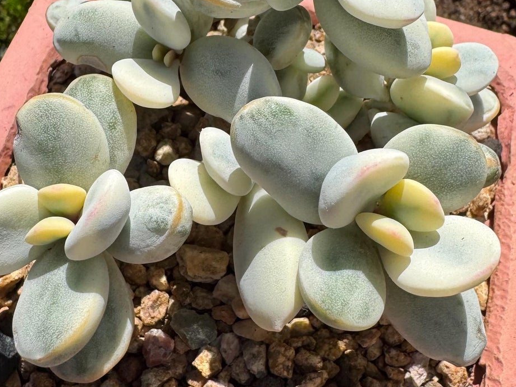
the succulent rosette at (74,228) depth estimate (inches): 8.0
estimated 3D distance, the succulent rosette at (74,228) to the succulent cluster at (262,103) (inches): 1.6
